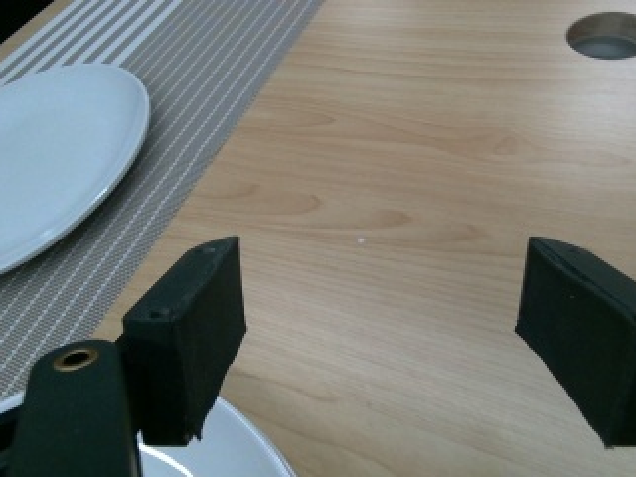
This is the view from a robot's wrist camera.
the spot at pixel (356, 344) depth value:
7 in.
the spot at pixel (98, 243) depth value:
10 in.
the spot at pixel (112, 317) depth value:
9 in.
the spot at pixel (529, 48) depth value:
10 in.
the spot at pixel (185, 80) depth value:
13 in.
